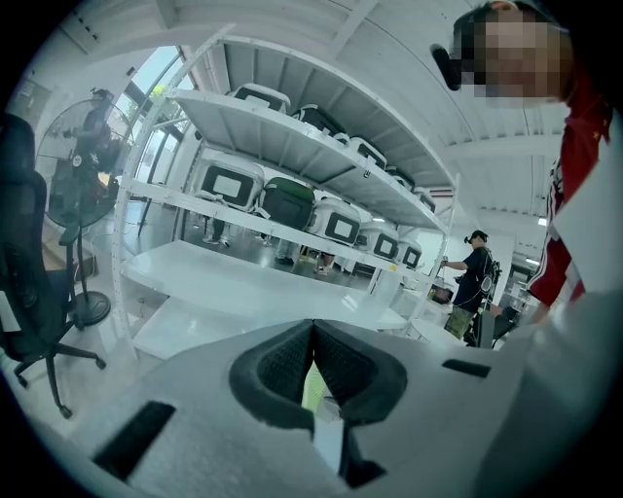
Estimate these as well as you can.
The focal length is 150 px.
Depth estimate for the spot at (398,252), please. In cm, please. Answer in JSON. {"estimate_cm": 103.2}
Depth estimate for the spot at (372,263), please. In cm, please. Answer in JSON. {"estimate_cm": 73.2}
Depth estimate for the spot at (301,277), please. In cm, please. Answer in JSON. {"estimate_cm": 125.3}
Depth estimate for the spot at (432,258), please. In cm, please. Answer in JSON. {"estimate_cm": 357.4}
Depth estimate for the spot at (364,181), please. In cm, please. Answer in JSON. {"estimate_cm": 80.6}
Depth estimate for the spot at (281,162), please. In cm, please. Answer in JSON. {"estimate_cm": 96.2}
How far is the spot at (354,117) from where the picture was taken, in cm? Answer in JSON. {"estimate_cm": 75.8}
